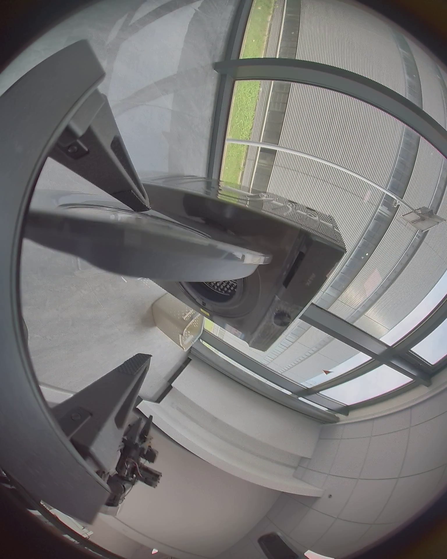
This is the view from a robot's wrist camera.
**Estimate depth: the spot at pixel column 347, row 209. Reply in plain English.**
About 67.5 cm.

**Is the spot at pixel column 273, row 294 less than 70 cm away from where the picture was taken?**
yes

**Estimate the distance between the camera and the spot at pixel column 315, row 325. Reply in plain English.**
103.3 cm, roughly.

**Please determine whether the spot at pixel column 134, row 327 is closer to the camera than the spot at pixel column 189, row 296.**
no

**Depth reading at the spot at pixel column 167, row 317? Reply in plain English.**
104.2 cm from the camera.

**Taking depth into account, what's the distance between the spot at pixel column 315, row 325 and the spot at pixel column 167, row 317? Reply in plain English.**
About 112.6 cm, straight-line.

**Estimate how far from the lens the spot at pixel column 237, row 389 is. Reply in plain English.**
Around 208.5 cm.

